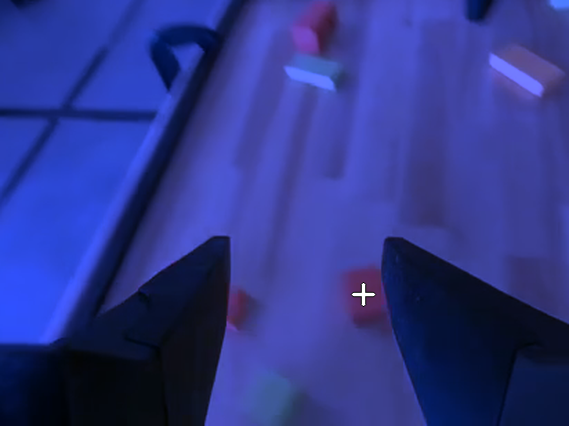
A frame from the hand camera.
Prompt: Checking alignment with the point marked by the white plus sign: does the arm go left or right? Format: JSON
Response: {"answer": "right"}

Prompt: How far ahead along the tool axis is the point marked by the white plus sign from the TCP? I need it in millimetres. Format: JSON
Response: {"answer_mm": 177}

